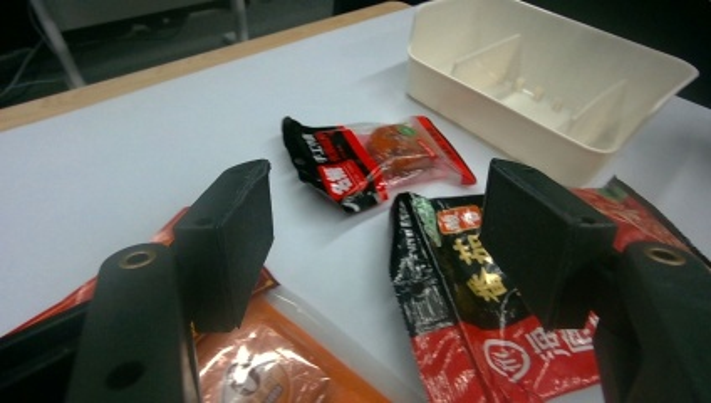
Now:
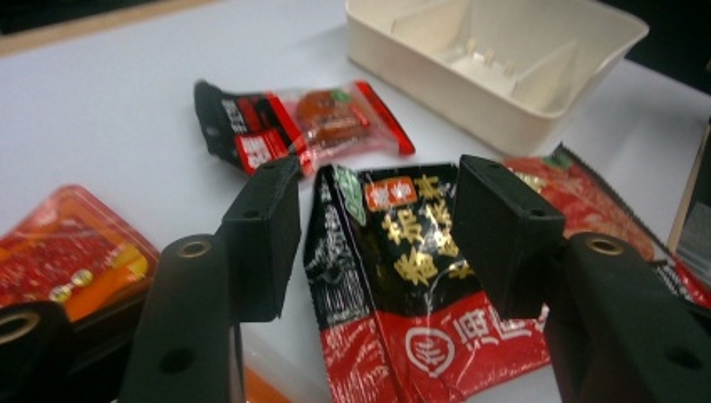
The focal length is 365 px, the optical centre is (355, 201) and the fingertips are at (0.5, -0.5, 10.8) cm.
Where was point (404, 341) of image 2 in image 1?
[483, 349]
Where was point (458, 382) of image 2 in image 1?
[536, 386]
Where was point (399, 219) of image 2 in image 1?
[469, 242]
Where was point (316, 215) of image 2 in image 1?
[398, 237]
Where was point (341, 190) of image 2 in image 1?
[419, 216]
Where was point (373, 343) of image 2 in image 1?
[459, 349]
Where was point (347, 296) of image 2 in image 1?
[433, 308]
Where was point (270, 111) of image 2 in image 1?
[346, 144]
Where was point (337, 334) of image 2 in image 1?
[426, 341]
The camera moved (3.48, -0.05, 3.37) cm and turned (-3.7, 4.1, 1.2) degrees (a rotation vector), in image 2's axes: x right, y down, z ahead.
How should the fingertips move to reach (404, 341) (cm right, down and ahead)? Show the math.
Match in image 1: (483, 349)
Lens distortion: small
With the camera's turn undone = (483, 349) rotated by (3.7, -4.1, -1.2) degrees = (454, 317)
Shift in x = 454 − 404 = 50 px
Pixels from centre = 454 − 355 = 99 px
Depth = (focal length × move right − pixels from centre × move ahead) / shift = (365 × 3.48 − 99 × 3.37) / 50 = (1270.2 − 333.63) / 50 = 936.57 / 50 = 18.7 cm
Right of the camera = (x − centre x) × depth / focal length = (404 − 355) × 18.7 / 365 = 2.5 cm
Down from the camera = (y − centre y) × depth / focal length = (341 − 201) × 18.7 / 365 = 7.2 cm
From the fingertips = (right, down, depth) − fingertips = (2.5, 7.2, 18.7) − (0.5, -0.5, 10.8) = (2.0, 7.7, 7.9) cm
Between the fingers? no
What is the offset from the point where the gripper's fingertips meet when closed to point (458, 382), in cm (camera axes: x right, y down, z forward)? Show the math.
Match in image 1: (536, 386)
Lens distortion: small
With the camera's turn undone = (536, 386) rotated by (3.7, -4.1, -1.2) degrees = (503, 349)
Shift in x = 503 − 458 = 45 px
Pixels from centre = 503 − 355 = 148 px
Depth = (focal length × move right − pixels from centre × move ahead) / shift = (365 × 3.48 − 148 × 3.37) / 45 = (1270.2 − 498.76) / 45 = 771.44 / 45 = 17.1 cm
Right of the camera = (x − centre x) × depth / focal length = (458 − 355) × 17.1 / 365 = 4.8 cm
Down from the camera = (y − centre y) × depth / focal length = (382 − 201) × 17.1 / 365 = 8.5 cm
From the fingertips = (right, down, depth) − fingertips = (4.8, 8.5, 17.1) − (0.5, -0.5, 10.8) = (4.3, 9.0, 6.3) cm
Between the fingers? no
